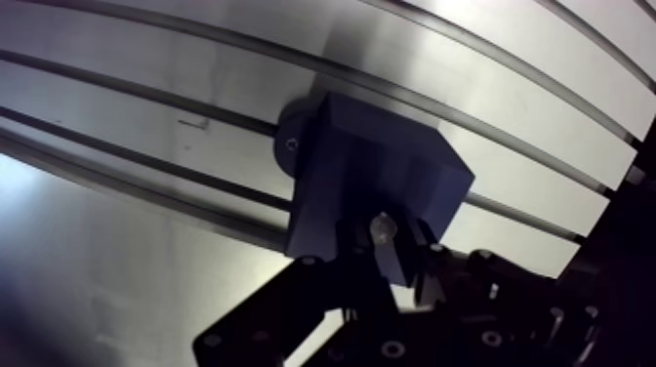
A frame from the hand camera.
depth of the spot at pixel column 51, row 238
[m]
That's 0.276m.
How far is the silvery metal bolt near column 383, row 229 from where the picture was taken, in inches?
I'd estimate 6.7in.
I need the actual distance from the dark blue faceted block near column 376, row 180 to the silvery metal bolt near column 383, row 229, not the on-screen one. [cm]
Estimated: 2.3cm.
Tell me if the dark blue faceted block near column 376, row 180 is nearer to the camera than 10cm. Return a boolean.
false
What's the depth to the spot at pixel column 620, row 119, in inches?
About 8.5in from the camera.
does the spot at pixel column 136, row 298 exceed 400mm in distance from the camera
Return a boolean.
false
